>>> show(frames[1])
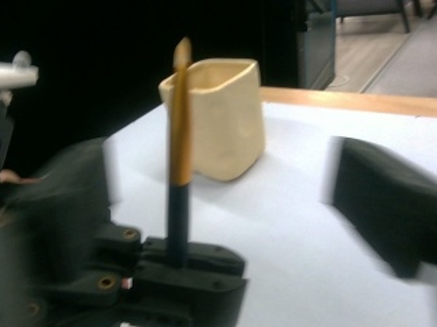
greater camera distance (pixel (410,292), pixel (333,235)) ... pixel (333,235)
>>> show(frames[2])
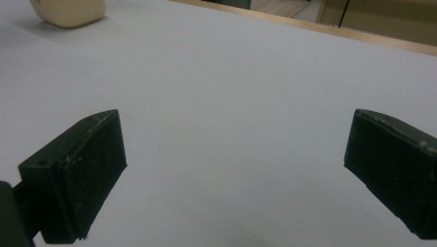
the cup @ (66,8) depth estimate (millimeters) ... 334
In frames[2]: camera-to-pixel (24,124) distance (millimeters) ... 203
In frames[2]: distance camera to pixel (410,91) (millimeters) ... 249
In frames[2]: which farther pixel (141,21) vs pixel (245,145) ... pixel (141,21)
